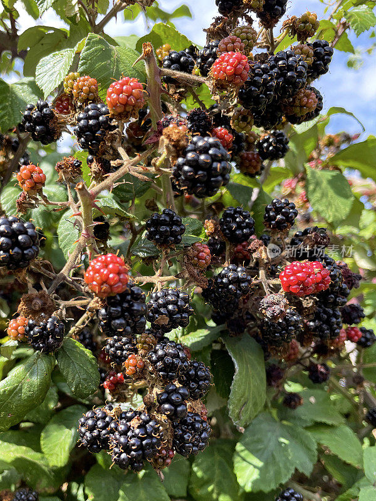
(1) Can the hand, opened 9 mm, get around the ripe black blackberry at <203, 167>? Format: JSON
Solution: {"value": false}
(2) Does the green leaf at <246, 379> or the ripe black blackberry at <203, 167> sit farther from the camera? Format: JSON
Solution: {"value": "green leaf"}
